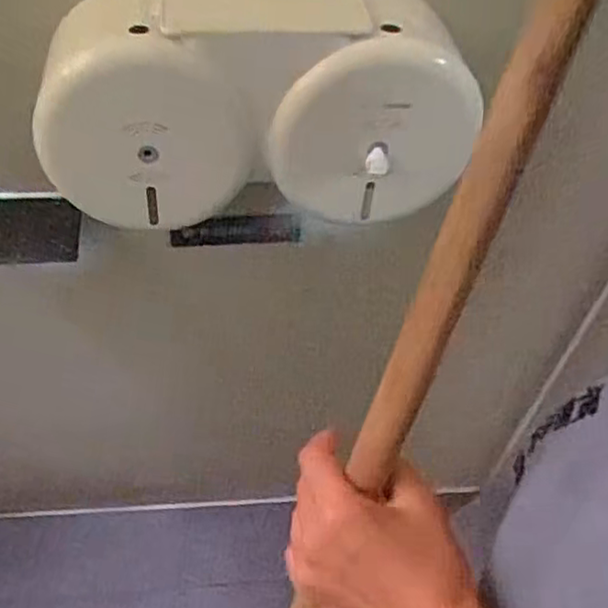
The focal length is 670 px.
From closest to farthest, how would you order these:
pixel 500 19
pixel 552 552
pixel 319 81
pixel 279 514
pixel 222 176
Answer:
pixel 552 552 < pixel 319 81 < pixel 222 176 < pixel 500 19 < pixel 279 514

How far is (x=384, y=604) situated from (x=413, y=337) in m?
0.12

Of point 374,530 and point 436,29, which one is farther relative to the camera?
point 436,29

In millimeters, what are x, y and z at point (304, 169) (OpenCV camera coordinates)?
(-1, -116, 579)

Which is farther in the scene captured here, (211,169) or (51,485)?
(51,485)

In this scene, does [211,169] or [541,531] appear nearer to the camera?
[541,531]

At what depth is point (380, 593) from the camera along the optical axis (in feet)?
1.02

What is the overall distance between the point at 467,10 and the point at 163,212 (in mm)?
382

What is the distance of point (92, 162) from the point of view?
537 millimetres

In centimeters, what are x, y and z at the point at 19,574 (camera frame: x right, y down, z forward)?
(-48.8, 46.4, 110.1)

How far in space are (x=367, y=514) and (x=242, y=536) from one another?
3.150 feet

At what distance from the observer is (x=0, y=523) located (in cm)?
113.7

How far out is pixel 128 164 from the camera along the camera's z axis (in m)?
0.54

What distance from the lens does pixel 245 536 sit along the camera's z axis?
1.22 metres

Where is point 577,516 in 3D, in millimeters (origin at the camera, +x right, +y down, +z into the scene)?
(121, 95, 308)

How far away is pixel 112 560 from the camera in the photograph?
1.16 m

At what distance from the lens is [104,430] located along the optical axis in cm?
108.1

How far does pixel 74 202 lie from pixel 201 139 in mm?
131

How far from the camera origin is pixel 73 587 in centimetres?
111.9

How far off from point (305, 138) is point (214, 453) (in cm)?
73.1

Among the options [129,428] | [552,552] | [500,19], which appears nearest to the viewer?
[552,552]

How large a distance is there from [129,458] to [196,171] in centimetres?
71.5

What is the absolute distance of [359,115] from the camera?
0.54 meters
